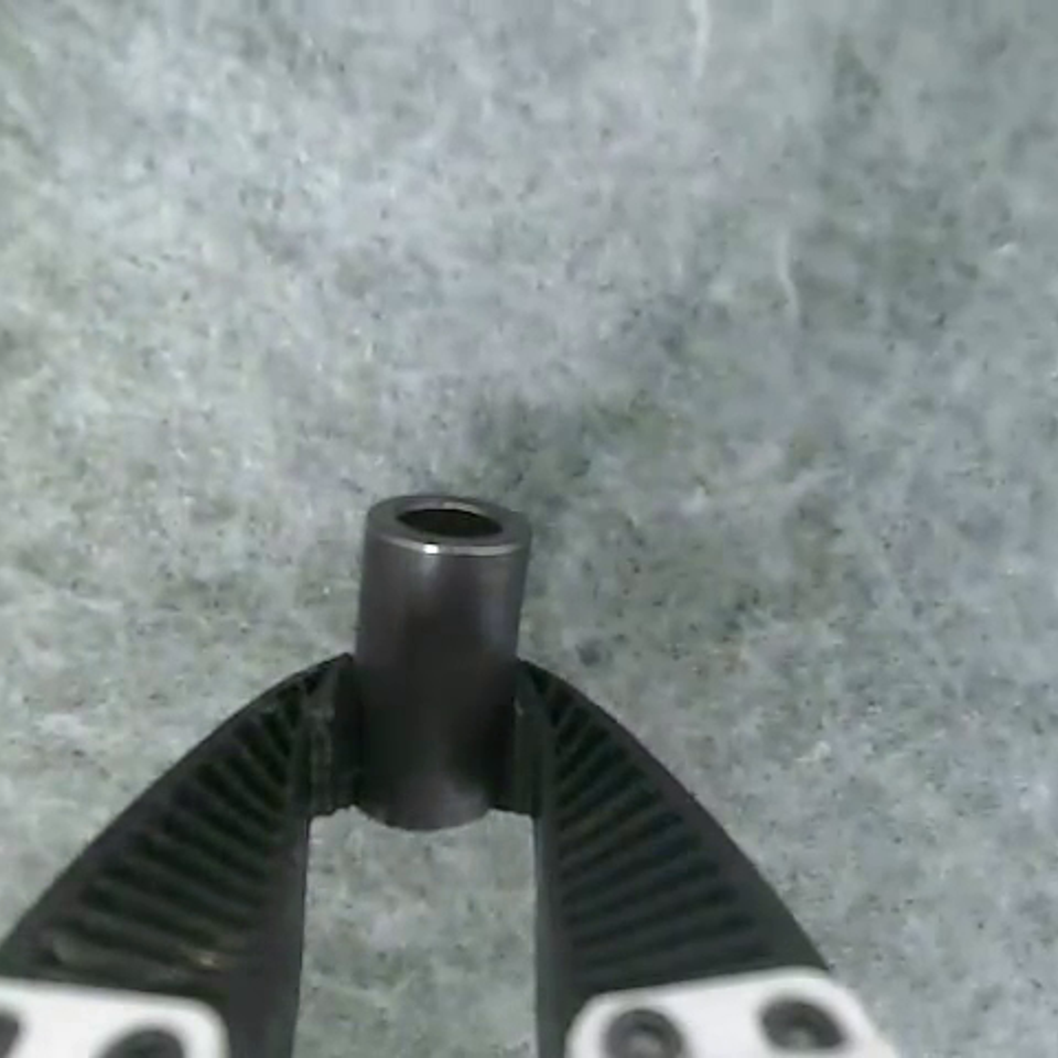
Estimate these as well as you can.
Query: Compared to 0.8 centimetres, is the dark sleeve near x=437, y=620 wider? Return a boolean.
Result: true
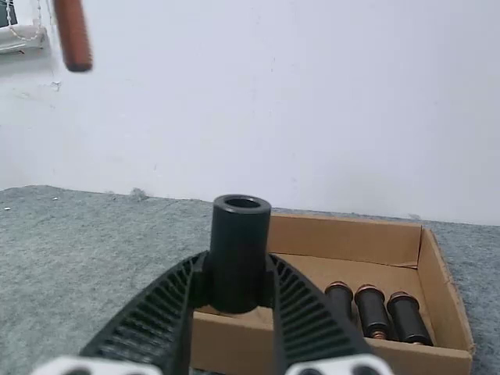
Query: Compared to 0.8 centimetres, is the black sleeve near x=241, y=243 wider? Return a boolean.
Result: true
